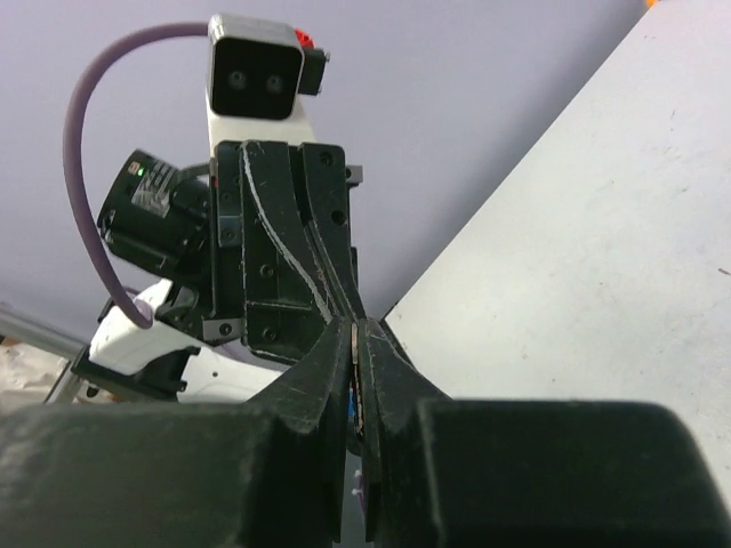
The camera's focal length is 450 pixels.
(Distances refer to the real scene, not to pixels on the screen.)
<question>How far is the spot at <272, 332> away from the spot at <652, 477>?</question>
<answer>around 7 in</answer>
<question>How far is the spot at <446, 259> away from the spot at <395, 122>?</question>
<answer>around 10 in</answer>
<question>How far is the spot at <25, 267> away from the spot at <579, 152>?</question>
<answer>around 33 in</answer>
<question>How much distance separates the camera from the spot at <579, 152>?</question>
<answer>around 27 in</answer>
